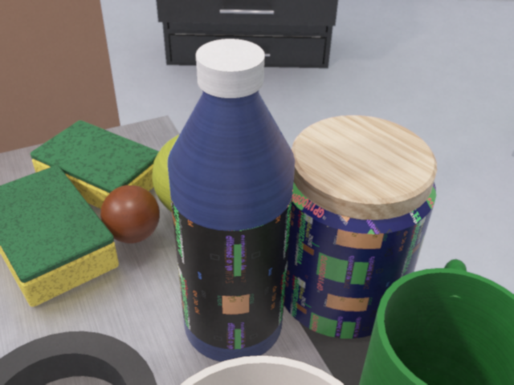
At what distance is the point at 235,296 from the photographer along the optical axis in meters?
0.312

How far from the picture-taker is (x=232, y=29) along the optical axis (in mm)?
2120

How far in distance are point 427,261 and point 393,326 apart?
1.236 metres

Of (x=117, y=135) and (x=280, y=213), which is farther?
(x=117, y=135)

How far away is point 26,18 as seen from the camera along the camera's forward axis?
0.656 m

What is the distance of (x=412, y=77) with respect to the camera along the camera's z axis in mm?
2197

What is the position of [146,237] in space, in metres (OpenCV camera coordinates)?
(-0.081, 0.033, 0.419)

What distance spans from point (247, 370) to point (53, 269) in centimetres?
19.3

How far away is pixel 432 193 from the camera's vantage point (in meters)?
0.323

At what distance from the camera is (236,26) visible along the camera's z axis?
2114mm

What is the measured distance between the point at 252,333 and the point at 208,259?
0.223 ft

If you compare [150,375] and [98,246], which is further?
[98,246]

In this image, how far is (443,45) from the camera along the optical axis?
7.904ft

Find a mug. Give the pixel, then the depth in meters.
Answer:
(442,330), 0.306 meters

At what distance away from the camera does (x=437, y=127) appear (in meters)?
1.939

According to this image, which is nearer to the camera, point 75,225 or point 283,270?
point 283,270

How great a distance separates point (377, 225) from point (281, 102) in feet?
5.819

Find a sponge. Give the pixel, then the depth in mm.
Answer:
(96, 160), 457 mm

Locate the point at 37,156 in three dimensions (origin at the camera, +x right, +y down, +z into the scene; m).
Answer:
(-0.176, -0.029, 0.461)
